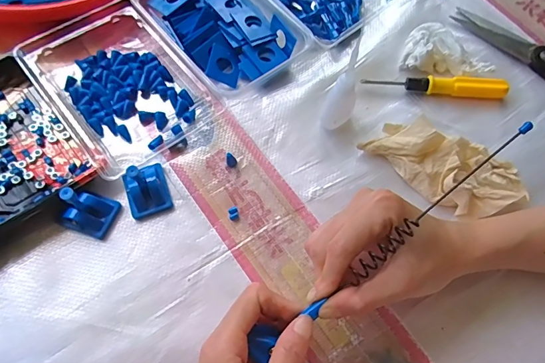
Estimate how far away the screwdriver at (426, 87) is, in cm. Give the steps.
Opposite edges: (362, 80), (509, 90)
Actual size across the line of sight ≈ 14.6 cm
Size in pixels = √((509 − 362)² + (90 − 80)²) = 147 px
Focal length ≈ 400 px
Distance from the camera = focal length × actual size / size in pixels = 400 × 14.6 / 147 = 39.7 cm
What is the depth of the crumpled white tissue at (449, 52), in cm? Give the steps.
Opposite edges: (399, 64), (494, 66)
Actual size across the line of sight ≈ 9.8 cm
Size in pixels = √((494 − 399)² + (66 − 64)²) = 95 px
Distance from the camera = focal length × actual size / size in pixels = 400 × 9.8 / 95 = 41.3 cm
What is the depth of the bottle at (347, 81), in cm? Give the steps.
Opposite edges: (362, 30), (326, 129)
Actual size across the line of sight ≈ 9.0 cm
Size in pixels = √((362 − 326)² + (129 − 30)²) = 105 px
Distance from the camera = focal length × actual size / size in pixels = 400 × 9.0 / 105 = 34.3 cm
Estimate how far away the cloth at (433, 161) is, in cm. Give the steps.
Opposite edges: (383, 127), (523, 207)
Actual size across the line of sight ≈ 14.3 cm
Size in pixels = √((523 − 383)² + (207 − 127)²) = 161 px
Distance from the camera = focal length × actual size / size in pixels = 400 × 14.3 / 161 = 35.5 cm
